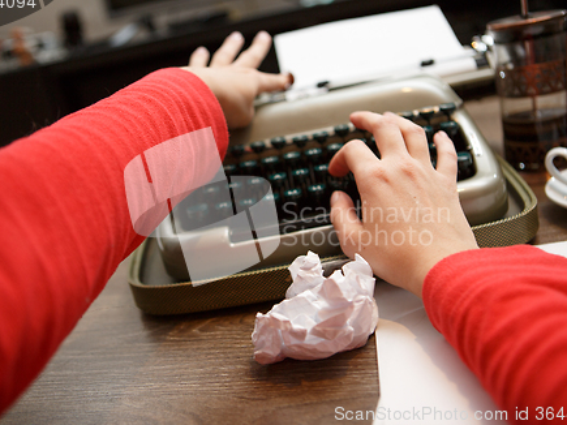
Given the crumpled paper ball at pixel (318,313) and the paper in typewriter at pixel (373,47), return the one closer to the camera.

The crumpled paper ball is nearer.

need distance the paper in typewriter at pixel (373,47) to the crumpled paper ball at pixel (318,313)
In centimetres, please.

40.6 centimetres or so.

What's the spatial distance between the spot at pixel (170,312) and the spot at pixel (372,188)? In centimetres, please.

That's roughly 16.9 centimetres.

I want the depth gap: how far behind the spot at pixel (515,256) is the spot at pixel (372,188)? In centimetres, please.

By about 6.9 centimetres.

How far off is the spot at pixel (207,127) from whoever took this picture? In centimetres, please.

Estimated at 49.7 centimetres.

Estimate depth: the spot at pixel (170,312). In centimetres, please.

The camera is 48.0 centimetres from the spot at pixel (170,312).

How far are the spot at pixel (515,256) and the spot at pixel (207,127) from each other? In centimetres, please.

Close to 23.9 centimetres.

